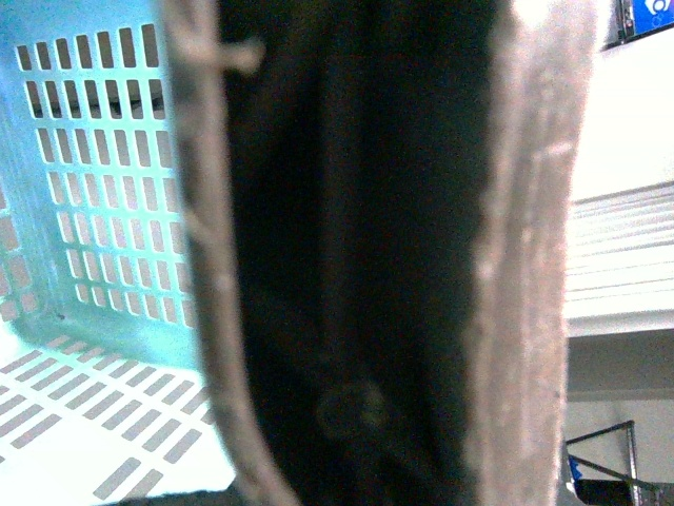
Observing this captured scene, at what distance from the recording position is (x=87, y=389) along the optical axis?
262 mm

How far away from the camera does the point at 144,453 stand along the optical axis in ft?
0.708

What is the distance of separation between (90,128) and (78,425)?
0.579ft

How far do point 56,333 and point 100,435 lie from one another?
4.68 inches

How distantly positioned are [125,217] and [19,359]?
0.123 meters

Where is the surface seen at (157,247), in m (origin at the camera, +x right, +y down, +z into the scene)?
(-0.116, -0.008, 0.272)

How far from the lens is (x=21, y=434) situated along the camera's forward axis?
22.3 centimetres

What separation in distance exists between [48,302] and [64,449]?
5.07 inches

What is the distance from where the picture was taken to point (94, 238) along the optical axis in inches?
11.21

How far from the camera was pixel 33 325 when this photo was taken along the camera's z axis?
29.8 centimetres

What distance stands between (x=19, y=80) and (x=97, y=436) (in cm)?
22.0

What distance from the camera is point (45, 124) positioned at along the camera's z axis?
267 millimetres

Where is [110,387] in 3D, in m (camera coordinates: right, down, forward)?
(-0.144, 0.082, 0.265)

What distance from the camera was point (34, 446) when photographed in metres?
0.217

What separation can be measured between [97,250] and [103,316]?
1.88 inches

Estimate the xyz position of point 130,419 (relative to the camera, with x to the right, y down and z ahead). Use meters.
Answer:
(-0.118, 0.092, 0.239)

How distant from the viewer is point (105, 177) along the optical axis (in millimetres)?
269

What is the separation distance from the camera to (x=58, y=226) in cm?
29.0
